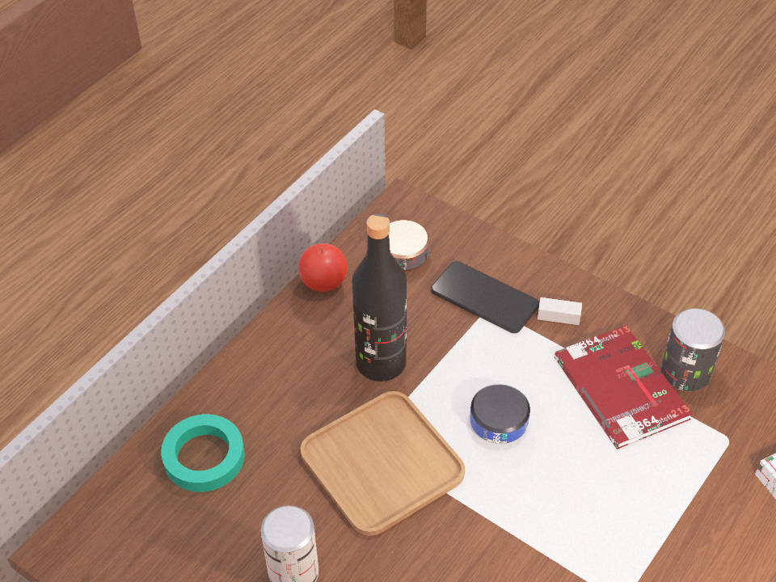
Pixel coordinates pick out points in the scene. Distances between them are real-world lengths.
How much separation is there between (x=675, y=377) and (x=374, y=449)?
1.483 feet

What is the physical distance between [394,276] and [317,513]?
34.0 cm

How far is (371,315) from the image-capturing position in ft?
5.494

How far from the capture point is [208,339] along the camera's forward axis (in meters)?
1.849

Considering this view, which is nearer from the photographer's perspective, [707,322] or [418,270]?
[707,322]

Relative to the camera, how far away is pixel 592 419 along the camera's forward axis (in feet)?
5.704

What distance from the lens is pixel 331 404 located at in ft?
5.779

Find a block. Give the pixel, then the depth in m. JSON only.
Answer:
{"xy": [559, 311], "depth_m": 1.841}

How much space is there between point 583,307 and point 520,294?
0.100m

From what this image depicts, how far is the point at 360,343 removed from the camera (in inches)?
68.60

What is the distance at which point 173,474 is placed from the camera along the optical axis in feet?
5.436

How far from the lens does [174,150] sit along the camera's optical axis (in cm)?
306.8

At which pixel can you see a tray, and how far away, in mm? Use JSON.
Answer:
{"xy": [382, 462], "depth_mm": 1690}

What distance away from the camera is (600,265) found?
2798mm

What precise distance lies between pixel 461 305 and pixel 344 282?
192mm

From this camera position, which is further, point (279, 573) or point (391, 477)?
point (391, 477)

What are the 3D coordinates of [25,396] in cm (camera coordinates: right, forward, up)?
(-77.4, 256.7, -22.5)

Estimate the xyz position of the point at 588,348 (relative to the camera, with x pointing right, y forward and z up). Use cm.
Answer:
(30.2, 180.5, -8.7)

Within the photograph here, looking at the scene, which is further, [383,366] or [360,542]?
[383,366]
